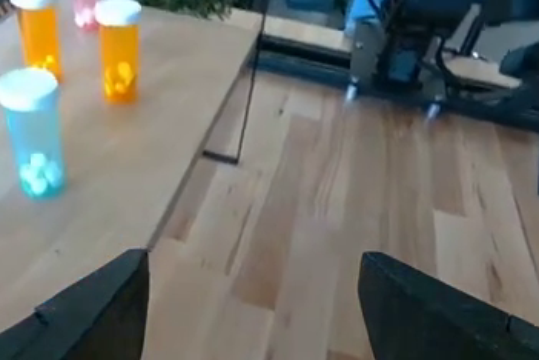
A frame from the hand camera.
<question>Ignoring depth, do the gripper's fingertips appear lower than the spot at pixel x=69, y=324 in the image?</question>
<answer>no</answer>
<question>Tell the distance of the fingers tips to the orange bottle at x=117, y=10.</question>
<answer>about 236 millimeters</answer>
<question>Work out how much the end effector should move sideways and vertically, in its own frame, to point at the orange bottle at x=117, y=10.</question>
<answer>left 71 millimeters; up 54 millimeters</answer>
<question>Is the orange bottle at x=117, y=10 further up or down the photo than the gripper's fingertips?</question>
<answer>up</answer>
